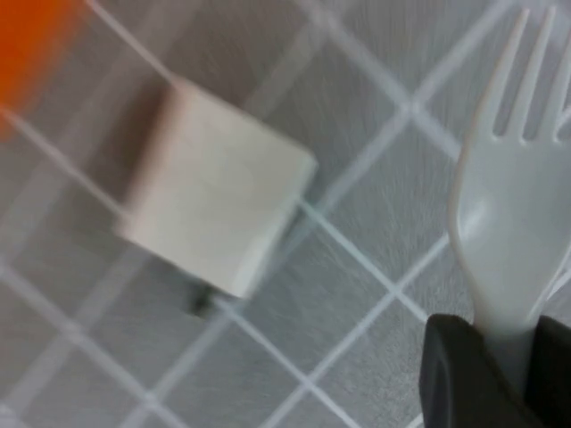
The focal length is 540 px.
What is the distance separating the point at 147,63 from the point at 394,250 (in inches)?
5.02

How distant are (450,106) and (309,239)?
7.7 centimetres

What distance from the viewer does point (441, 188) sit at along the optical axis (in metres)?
0.218

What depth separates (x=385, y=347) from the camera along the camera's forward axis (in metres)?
0.228

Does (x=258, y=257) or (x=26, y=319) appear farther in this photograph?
(x=26, y=319)

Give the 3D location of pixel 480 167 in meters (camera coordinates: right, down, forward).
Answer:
(0.046, -0.013, 0.126)

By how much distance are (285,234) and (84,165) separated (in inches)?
3.60

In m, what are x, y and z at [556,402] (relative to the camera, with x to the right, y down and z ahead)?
(0.049, 0.033, 0.098)

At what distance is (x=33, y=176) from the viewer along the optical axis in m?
0.237

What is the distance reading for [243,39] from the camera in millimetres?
218

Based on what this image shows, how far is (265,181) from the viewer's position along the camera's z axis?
0.640 ft

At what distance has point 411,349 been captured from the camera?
0.743ft

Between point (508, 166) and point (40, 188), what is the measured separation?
0.635 ft

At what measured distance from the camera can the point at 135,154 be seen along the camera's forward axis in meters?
0.230

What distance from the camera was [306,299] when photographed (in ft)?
0.754

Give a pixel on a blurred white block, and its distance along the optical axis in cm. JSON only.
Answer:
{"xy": [219, 201], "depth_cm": 19.9}
